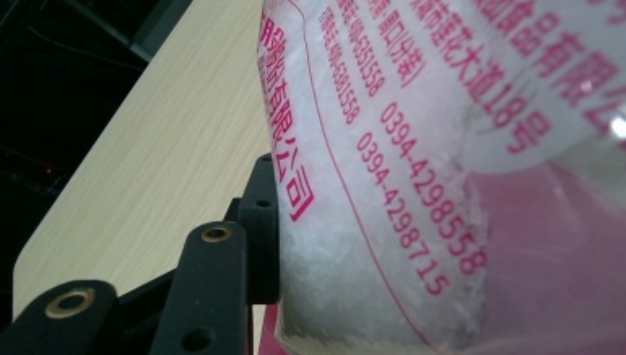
Prompt: Which one's nearer, the point at (417, 132) or the point at (103, 36)?
Response: The point at (417, 132), by the look of it.

Prompt: Depth of the point at (135, 212) from the viewer?
Response: Approximately 30.9 cm.

Prompt: If I drew a straight line from the point at (301, 137) to the point at (135, 212), how long would it be?
Response: Estimated: 27.6 cm.

Prompt: I'd like the distance from the camera to the point at (308, 259).
Response: I'd estimate 7.5 cm.

Prompt: Taking 3.6 cm as the threshold, is the point at (415, 333) beyond it from the camera?
Response: Yes

